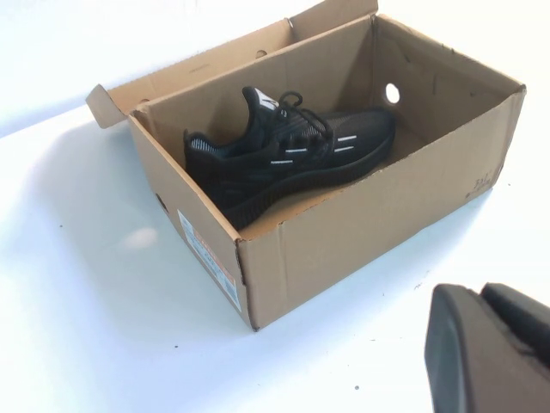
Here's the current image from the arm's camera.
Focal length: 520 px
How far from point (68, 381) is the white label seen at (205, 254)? Just about 15.9 centimeters.
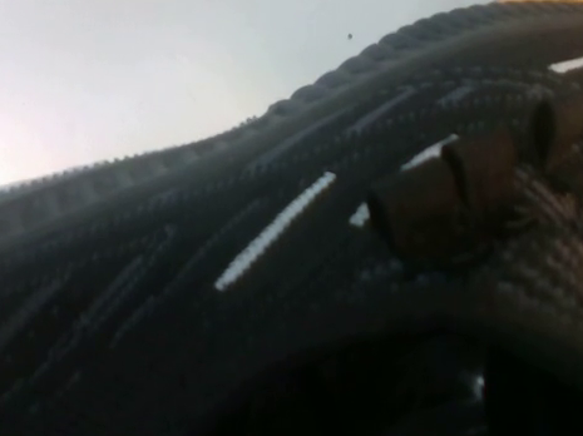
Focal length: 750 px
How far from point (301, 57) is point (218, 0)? Just about 5.5 centimeters.
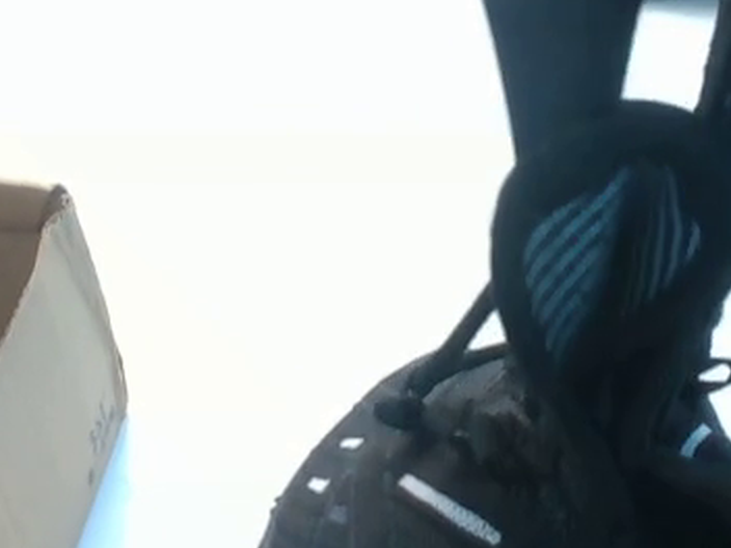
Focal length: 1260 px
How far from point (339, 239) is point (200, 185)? Just about 8.1 centimeters.
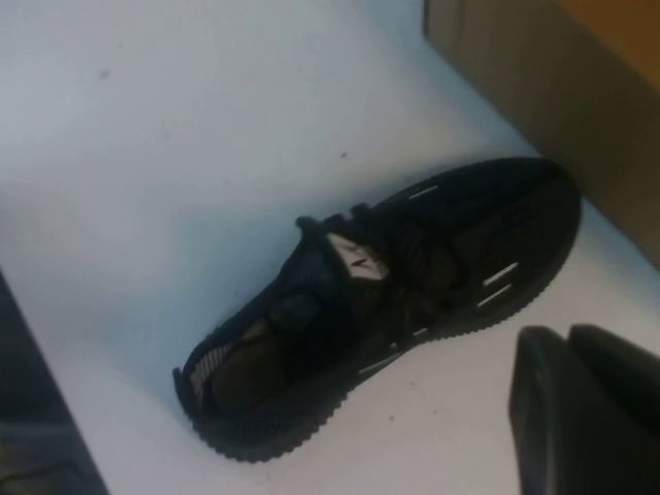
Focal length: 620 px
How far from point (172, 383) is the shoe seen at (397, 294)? Just about 15.1 centimeters.
